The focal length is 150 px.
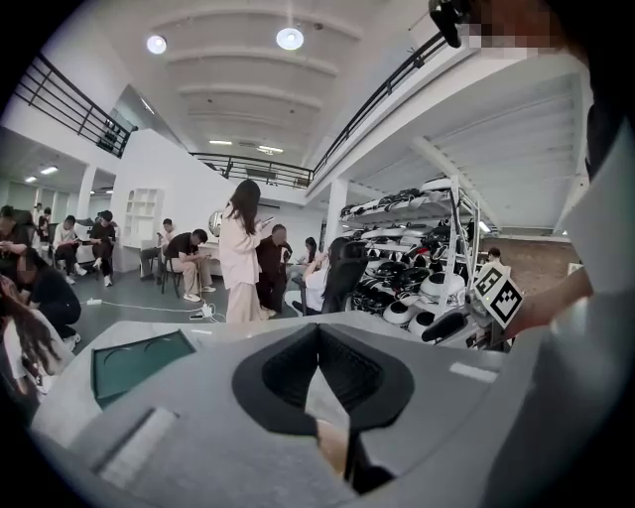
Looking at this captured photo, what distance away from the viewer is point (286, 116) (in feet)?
16.207

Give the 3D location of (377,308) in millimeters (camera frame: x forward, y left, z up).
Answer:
(1654, -717, -689)

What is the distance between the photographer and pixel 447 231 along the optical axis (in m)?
0.995

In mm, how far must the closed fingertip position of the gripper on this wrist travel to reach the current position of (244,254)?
1148

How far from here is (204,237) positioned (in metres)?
2.142

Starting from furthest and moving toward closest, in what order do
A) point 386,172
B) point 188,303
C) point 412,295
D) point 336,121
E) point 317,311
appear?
point 336,121 → point 386,172 → point 188,303 → point 317,311 → point 412,295

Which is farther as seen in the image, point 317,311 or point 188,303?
point 188,303

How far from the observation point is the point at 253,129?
221.76 inches

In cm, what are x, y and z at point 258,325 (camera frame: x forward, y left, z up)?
(55.3, 24.0, -30.9)

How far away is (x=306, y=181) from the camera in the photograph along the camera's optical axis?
5428 mm

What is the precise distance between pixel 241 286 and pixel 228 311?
281 mm

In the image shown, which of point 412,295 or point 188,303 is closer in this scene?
point 412,295

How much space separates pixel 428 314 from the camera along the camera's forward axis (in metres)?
1.115

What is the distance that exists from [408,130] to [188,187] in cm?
419.3

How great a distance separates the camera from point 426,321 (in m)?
1.046

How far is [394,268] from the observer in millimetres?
1594

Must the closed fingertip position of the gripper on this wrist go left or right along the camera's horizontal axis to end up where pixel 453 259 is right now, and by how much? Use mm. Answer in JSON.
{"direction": "right", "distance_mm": 965}

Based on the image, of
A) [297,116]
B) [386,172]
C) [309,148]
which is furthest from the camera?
[309,148]

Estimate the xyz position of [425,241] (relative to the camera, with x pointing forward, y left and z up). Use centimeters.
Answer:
(107.1, -87.9, 7.2)

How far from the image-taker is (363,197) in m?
3.710

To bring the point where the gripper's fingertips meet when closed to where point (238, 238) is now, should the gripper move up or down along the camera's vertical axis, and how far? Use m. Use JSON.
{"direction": "up", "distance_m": 0.141}

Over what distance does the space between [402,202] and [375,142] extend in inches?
38.38

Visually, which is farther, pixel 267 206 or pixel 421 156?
pixel 267 206

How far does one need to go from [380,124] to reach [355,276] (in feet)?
6.289

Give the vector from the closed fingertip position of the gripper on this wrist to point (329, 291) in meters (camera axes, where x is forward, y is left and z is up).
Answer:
(1.182, -0.103, -0.307)

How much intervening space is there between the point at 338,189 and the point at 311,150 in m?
4.840

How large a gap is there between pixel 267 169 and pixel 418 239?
5.513 meters
